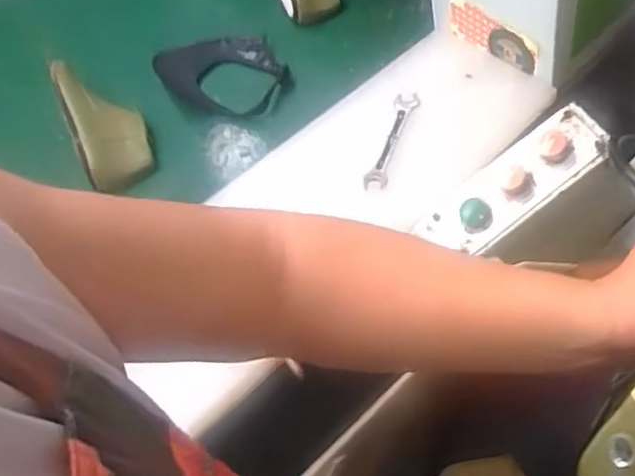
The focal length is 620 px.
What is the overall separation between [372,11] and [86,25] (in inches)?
26.00

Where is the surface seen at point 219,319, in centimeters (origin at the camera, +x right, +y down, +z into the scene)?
(-5.2, 4.6, 39.0)

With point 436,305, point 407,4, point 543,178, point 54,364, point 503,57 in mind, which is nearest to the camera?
point 54,364

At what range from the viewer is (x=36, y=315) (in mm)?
285

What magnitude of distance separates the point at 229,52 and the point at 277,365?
0.596 meters

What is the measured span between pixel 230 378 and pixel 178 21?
0.959 metres

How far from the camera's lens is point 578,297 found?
0.349 m

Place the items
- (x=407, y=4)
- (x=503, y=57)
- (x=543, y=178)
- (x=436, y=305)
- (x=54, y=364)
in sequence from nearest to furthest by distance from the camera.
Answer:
1. (x=54, y=364)
2. (x=436, y=305)
3. (x=543, y=178)
4. (x=503, y=57)
5. (x=407, y=4)

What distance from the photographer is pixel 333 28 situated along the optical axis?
1.147 m

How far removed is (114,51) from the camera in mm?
1424

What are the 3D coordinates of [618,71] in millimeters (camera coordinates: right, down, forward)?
(416, -232, 788)

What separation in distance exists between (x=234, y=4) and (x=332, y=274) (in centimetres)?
117.6

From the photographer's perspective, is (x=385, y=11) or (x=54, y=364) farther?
(x=385, y=11)

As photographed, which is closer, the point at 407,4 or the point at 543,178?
the point at 543,178

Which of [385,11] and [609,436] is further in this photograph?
[385,11]

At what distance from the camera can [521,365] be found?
1.241ft

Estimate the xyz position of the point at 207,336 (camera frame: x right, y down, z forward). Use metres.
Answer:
(-0.061, 0.057, 0.402)

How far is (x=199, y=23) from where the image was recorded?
1419mm

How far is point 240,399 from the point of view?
0.724 metres

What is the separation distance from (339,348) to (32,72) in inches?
48.68

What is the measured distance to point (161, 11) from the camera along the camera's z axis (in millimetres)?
1436

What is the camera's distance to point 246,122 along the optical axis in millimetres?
1043

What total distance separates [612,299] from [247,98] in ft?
2.682
